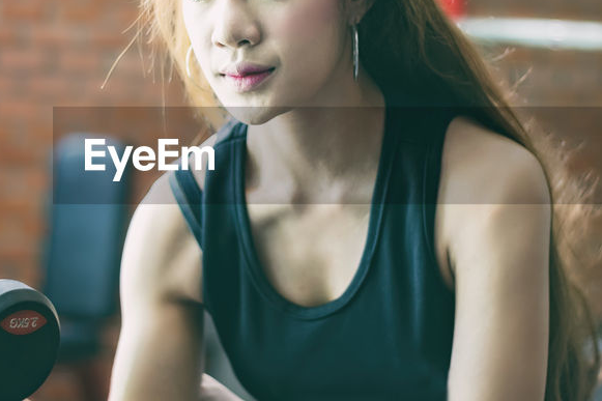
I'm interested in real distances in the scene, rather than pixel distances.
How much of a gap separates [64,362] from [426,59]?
1.93 metres

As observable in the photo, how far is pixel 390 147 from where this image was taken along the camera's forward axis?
1314mm

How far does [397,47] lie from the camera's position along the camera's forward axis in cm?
134

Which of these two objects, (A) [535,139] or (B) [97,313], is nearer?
(A) [535,139]

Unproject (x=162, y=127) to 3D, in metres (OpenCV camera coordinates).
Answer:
(-0.43, -0.23, 3.47)

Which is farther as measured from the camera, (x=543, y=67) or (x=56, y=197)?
(x=543, y=67)

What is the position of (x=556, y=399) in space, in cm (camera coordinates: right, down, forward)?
(30, 24, 136)

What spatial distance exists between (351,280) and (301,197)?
128mm

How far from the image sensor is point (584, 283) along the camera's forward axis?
1.59 meters

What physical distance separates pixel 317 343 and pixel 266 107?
0.28 m

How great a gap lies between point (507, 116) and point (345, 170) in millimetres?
203

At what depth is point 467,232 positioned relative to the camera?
1217 mm

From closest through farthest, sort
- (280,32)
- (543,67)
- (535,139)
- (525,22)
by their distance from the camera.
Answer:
(280,32)
(535,139)
(525,22)
(543,67)

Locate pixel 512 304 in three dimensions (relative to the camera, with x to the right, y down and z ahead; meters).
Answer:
(0.22, 0.11, 1.20)

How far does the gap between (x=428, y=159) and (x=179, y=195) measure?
0.98ft

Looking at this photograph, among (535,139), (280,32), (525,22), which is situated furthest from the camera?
(525,22)

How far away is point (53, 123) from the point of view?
3.43 m

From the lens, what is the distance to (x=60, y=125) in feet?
11.5

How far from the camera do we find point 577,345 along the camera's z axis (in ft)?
4.61

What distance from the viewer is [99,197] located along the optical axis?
3.17 meters

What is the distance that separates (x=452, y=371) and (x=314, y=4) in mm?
423

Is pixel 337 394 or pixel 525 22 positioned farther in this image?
pixel 525 22

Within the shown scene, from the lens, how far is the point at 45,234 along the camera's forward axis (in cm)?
344
